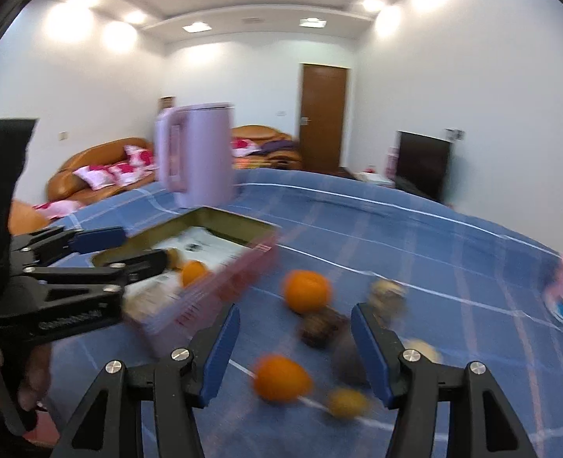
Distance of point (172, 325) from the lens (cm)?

16.5

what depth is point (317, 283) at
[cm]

21.6

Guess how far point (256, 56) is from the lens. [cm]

346.8

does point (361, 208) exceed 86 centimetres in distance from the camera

no

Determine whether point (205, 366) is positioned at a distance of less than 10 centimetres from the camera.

yes

